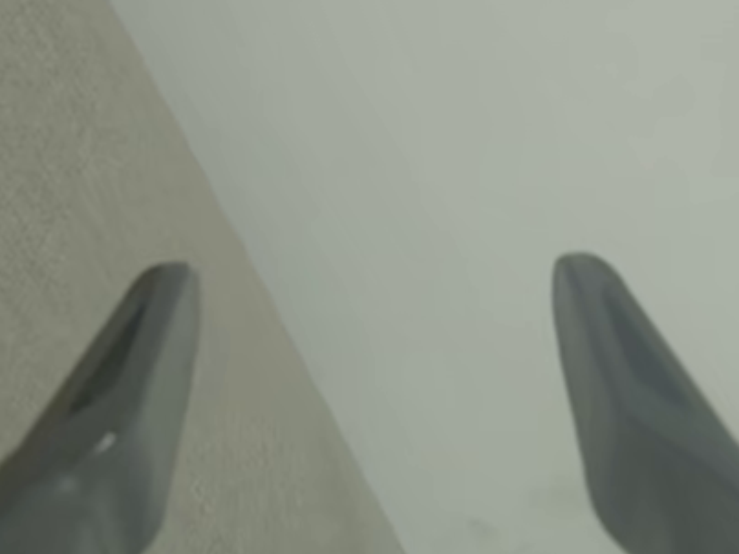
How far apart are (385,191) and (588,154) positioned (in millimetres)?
163

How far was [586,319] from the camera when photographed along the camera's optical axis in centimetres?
9.5

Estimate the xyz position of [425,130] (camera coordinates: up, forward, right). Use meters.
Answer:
(0.113, 0.677, 0.042)

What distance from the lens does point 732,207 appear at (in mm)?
727

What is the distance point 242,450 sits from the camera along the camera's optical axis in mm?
409

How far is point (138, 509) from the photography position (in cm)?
8.4

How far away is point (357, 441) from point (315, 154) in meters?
0.327

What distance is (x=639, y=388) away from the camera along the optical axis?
0.084m

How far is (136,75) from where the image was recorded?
0.427m

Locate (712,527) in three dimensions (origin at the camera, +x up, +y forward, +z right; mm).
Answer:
(-20, 72, 28)

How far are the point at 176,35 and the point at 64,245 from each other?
1.164 feet

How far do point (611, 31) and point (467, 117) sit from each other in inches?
4.84

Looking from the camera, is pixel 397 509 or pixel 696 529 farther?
pixel 397 509

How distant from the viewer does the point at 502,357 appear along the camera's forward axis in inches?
32.40

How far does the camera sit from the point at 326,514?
497mm

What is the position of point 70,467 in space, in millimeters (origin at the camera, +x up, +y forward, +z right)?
(-16, 77, -25)

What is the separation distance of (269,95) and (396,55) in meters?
0.098

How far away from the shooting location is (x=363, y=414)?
2.839ft

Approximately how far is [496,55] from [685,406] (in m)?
0.588
